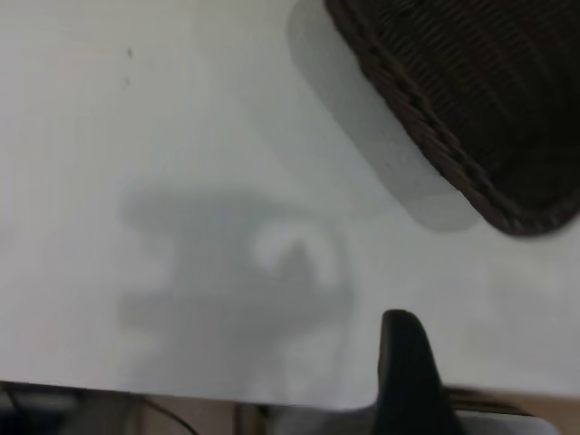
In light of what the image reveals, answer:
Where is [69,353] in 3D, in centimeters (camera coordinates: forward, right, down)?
(37.5, -15.2, 8.7)

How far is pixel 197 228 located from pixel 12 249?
0.121 meters

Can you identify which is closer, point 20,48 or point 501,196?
point 501,196

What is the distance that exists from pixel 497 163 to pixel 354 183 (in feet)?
0.332

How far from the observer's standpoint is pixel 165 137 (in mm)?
386

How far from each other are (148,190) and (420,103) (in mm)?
192

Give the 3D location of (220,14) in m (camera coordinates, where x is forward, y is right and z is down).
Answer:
(0.394, -0.053, -0.148)

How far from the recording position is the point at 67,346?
375mm

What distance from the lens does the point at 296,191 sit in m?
0.396

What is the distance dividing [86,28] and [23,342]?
216 millimetres

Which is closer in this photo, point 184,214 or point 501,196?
point 501,196

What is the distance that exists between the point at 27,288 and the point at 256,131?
0.611 feet

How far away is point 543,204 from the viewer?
31.5cm

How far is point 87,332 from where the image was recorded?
376 millimetres

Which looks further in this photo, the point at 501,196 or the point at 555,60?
the point at 555,60

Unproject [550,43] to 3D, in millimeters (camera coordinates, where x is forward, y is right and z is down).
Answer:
(402, 182, -129)

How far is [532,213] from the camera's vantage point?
1.004 ft

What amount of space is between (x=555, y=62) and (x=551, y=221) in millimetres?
158

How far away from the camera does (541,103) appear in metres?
0.400

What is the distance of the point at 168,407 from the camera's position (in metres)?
0.393

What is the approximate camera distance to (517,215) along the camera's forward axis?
305 mm
